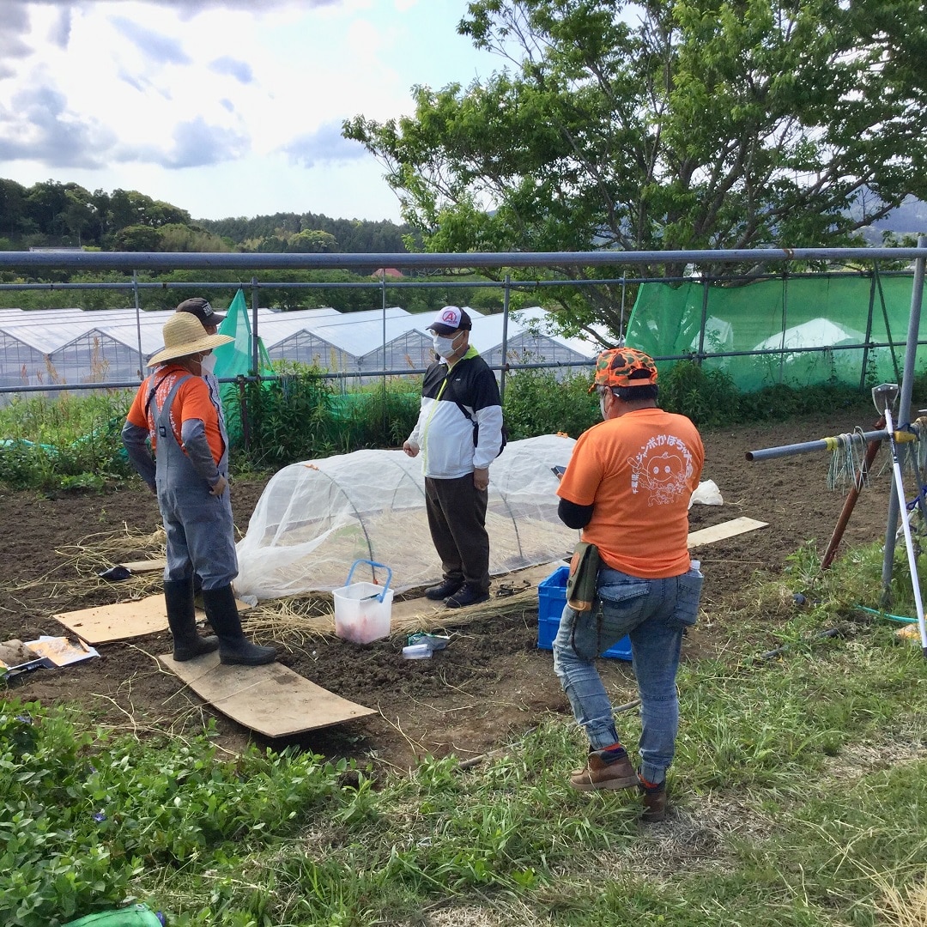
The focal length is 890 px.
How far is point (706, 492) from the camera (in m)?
8.297
